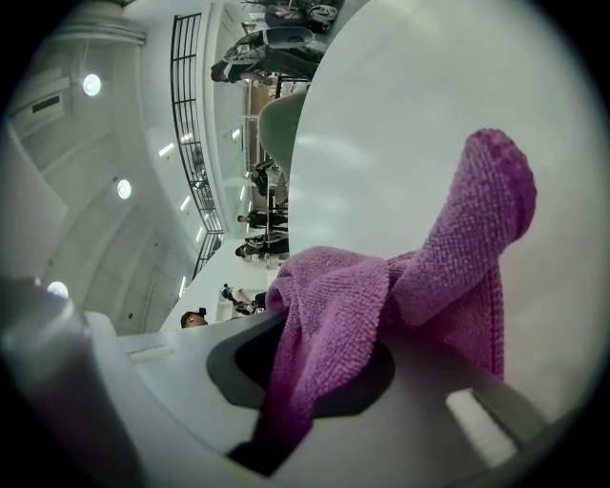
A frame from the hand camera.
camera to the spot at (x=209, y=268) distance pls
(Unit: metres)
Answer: 3.24 meters
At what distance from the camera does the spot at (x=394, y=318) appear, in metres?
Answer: 0.06 meters
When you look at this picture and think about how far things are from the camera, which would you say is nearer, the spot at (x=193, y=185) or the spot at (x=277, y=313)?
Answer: the spot at (x=277, y=313)
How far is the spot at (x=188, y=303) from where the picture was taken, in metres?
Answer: 2.59 meters
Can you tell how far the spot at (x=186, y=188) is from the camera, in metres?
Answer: 3.57 meters
